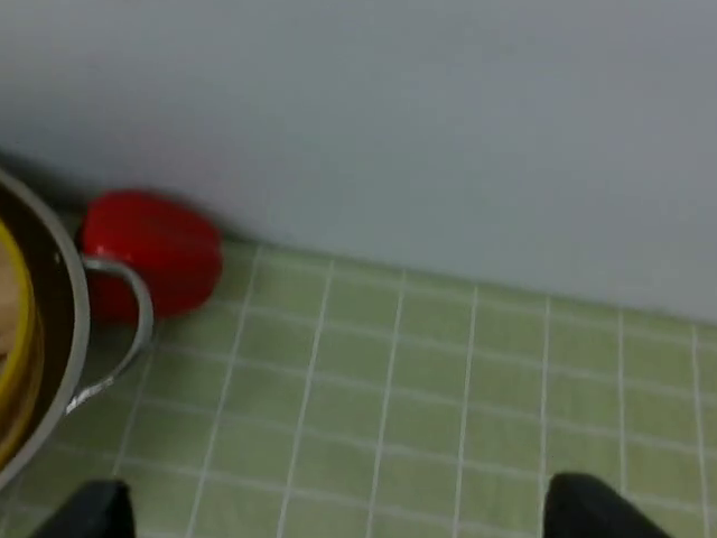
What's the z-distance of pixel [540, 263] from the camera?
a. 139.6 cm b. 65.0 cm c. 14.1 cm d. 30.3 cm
b. 65.0 cm
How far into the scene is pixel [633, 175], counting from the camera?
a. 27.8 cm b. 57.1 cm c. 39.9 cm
b. 57.1 cm
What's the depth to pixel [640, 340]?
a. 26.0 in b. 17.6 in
a. 26.0 in
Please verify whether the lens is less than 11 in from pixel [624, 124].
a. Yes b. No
b. No
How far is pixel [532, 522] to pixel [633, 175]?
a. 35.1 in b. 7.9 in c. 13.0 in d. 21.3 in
b. 7.9 in
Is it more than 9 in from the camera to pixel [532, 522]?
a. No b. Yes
b. Yes
